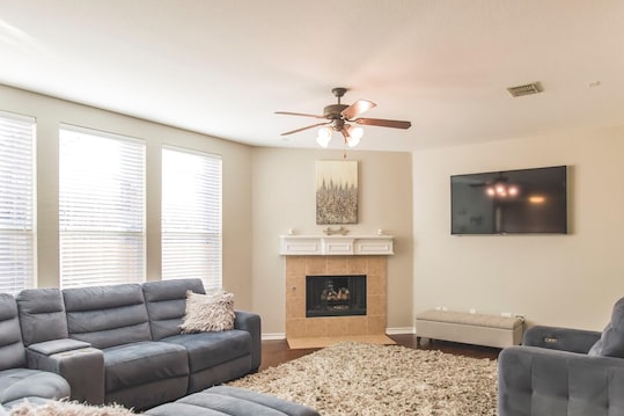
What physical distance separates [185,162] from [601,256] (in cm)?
507

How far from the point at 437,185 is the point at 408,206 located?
53cm

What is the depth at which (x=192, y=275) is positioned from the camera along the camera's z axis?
5.30 meters

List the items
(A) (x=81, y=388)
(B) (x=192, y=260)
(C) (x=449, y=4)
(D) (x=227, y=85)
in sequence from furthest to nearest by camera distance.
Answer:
(B) (x=192, y=260), (D) (x=227, y=85), (A) (x=81, y=388), (C) (x=449, y=4)

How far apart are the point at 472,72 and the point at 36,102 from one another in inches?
148

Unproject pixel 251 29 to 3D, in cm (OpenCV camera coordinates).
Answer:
(-37, -109, 263)

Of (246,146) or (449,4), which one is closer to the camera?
(449,4)

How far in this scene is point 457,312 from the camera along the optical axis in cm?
561

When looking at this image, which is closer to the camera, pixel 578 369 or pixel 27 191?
pixel 578 369

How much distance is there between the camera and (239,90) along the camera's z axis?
374 centimetres

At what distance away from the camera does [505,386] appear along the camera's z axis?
284 centimetres

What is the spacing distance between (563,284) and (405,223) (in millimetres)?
2198

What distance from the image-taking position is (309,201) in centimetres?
612

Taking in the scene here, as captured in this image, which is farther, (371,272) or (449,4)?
(371,272)

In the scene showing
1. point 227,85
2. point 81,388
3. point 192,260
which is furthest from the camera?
point 192,260

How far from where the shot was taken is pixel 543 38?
2633 mm

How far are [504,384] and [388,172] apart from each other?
381 cm

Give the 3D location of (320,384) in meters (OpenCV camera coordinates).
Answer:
(0.08, 1.62, 3.83)

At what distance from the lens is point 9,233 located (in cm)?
369

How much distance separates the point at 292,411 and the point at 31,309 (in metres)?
2.37

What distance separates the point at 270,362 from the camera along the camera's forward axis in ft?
15.5

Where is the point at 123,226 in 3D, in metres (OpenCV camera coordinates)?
(-2.00, 0.20, 4.57)

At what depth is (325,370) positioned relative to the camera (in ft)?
13.9
